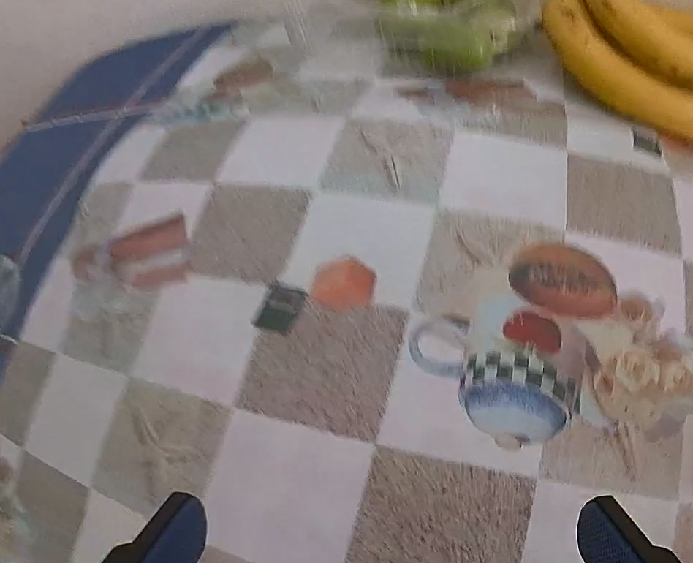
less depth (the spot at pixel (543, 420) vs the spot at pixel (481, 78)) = spot at pixel (543, 420)
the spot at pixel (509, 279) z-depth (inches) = 7.8
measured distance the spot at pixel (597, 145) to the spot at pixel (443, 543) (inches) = 9.3
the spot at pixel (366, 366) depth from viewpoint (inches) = 7.4
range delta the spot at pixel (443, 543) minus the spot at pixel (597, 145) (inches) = -3.6
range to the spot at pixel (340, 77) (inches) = 12.3
